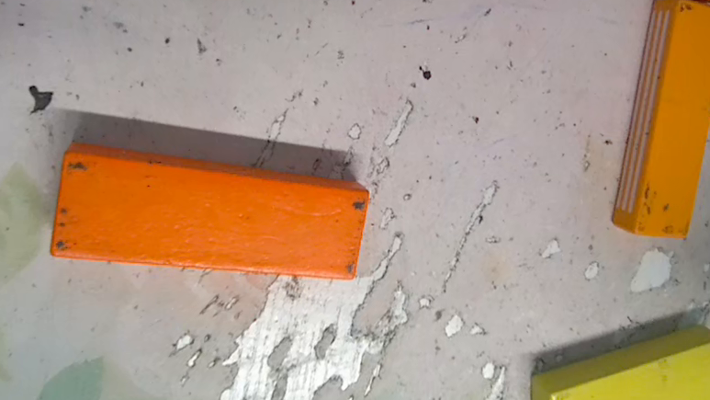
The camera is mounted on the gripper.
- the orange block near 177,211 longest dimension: 9 cm
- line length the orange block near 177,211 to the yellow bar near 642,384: 20 cm
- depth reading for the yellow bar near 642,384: 26 cm
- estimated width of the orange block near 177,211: 3 cm
